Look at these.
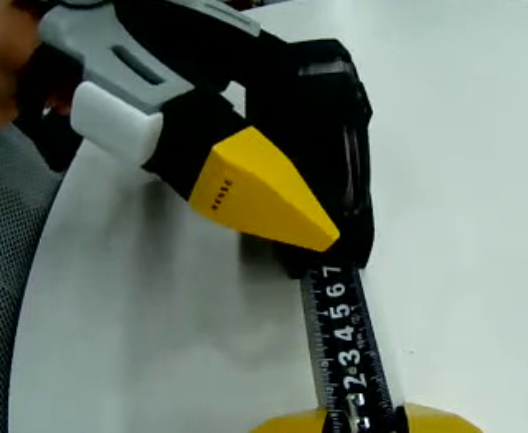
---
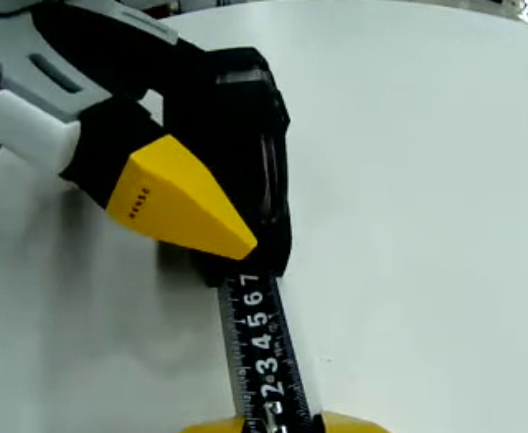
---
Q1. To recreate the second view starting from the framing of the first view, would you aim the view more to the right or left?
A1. right

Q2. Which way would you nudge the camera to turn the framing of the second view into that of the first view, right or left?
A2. left

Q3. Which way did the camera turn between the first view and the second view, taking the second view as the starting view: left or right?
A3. left

